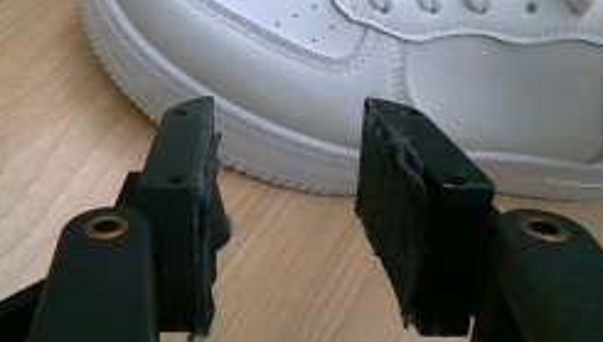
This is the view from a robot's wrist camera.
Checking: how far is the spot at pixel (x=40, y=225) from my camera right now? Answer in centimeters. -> 16.0 centimeters
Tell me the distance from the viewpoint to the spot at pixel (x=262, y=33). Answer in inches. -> 6.4 inches
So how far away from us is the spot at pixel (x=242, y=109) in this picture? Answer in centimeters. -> 17.5 centimeters
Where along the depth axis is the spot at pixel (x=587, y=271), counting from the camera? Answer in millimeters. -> 66 millimeters
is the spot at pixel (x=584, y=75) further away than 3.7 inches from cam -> Yes
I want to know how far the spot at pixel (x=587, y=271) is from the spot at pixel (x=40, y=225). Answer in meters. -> 0.147 meters
